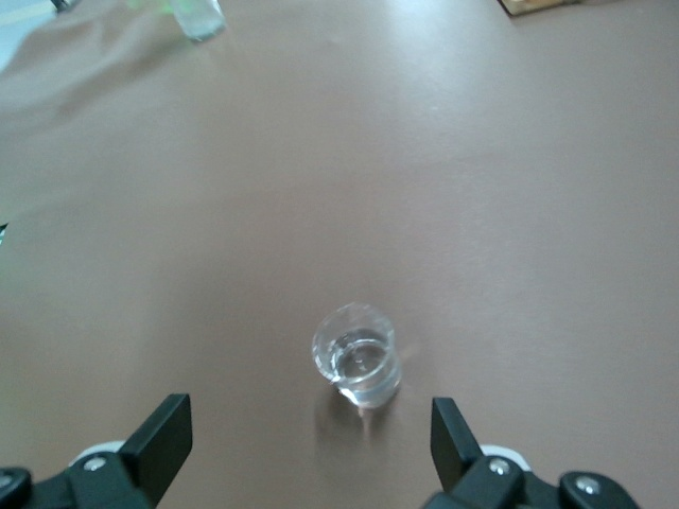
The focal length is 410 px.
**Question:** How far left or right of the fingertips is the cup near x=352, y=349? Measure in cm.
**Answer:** 1.9 centimeters right.

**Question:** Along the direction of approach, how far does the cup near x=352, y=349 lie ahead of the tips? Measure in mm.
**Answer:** Close to 126 millimeters.

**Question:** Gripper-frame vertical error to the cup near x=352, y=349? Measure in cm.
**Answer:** Shift 2.1 centimeters down.

